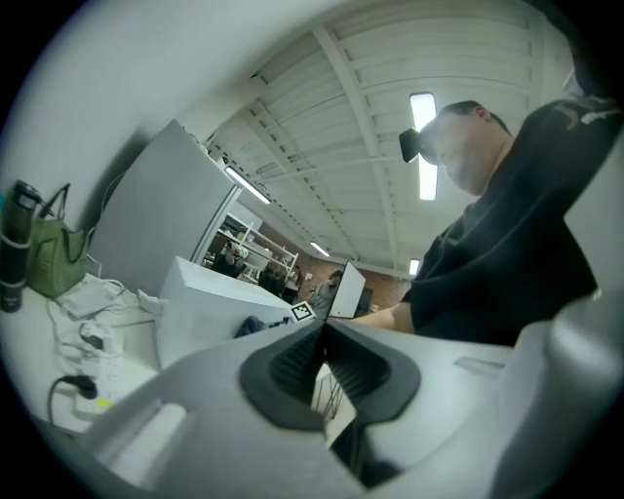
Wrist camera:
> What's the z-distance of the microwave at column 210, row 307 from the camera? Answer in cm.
31.1
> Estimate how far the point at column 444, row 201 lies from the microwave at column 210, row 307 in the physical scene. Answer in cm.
280.8
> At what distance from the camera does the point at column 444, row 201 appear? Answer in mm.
1795
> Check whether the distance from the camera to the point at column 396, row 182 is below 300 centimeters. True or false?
true
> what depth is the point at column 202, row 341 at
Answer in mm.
297
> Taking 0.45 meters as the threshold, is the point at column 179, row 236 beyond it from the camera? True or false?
true
